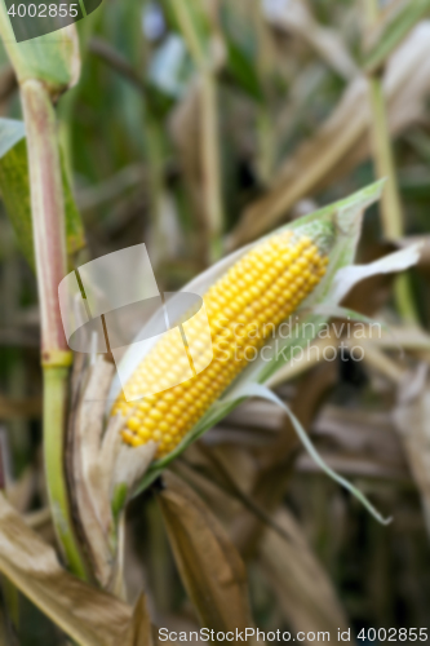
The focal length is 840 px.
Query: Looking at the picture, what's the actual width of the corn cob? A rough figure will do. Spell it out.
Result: four centimetres
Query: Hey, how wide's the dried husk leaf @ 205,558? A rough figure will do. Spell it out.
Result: four centimetres
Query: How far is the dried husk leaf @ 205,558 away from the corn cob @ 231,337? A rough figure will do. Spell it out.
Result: fourteen centimetres
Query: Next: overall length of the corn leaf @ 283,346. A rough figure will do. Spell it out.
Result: twenty-four centimetres
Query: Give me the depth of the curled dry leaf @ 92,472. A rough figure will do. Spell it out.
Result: forty-eight centimetres
